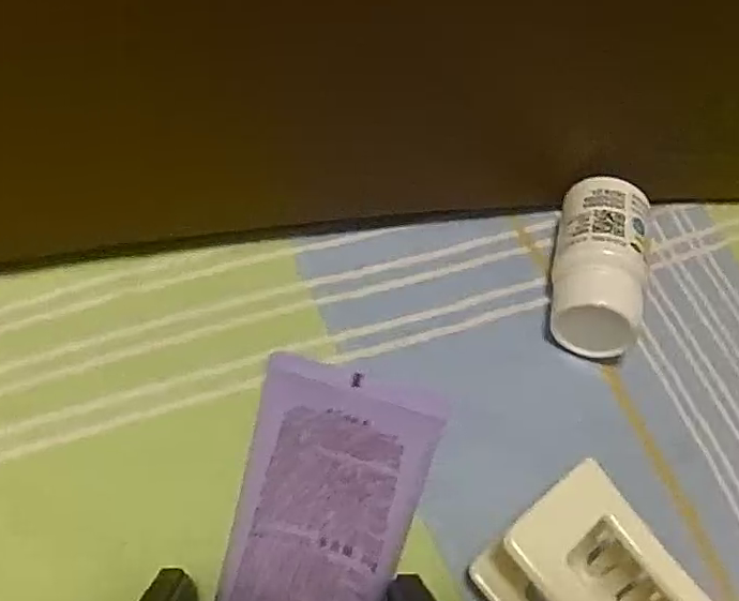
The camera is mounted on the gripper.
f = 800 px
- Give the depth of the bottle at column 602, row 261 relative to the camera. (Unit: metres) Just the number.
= 0.204
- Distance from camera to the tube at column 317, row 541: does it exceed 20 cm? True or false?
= False
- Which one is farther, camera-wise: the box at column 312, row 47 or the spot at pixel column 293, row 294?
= spot at pixel column 293, row 294
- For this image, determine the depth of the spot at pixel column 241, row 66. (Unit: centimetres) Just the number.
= 15.8
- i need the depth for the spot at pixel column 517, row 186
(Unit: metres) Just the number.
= 0.225
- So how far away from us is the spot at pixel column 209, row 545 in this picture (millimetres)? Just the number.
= 167
